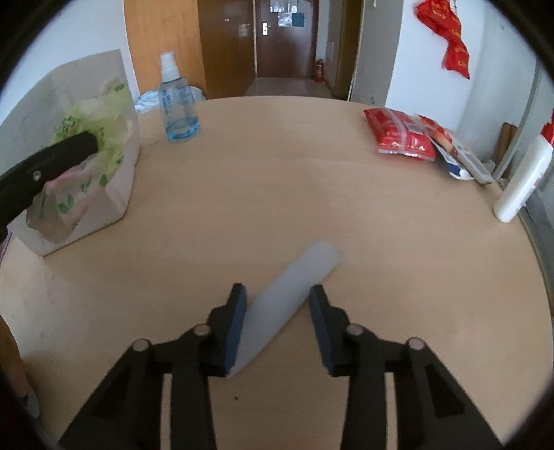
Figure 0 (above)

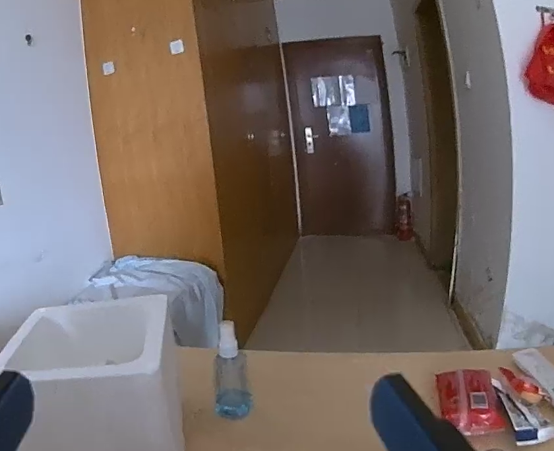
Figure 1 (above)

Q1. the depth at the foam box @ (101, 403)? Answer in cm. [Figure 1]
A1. about 29.5 centimeters

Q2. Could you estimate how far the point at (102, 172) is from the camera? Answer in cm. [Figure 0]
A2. about 12.7 centimeters

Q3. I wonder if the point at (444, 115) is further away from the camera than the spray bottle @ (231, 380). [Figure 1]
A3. yep

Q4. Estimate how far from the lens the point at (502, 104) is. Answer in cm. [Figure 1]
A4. about 142.9 centimeters

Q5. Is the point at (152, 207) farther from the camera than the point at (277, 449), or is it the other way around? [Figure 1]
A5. the point at (152, 207)

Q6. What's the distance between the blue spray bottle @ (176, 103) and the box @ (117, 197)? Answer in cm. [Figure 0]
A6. about 14.1 centimeters

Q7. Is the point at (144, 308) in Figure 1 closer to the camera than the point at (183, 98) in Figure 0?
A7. nope

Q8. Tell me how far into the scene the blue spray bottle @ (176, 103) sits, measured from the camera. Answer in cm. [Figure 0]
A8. about 20.5 centimeters

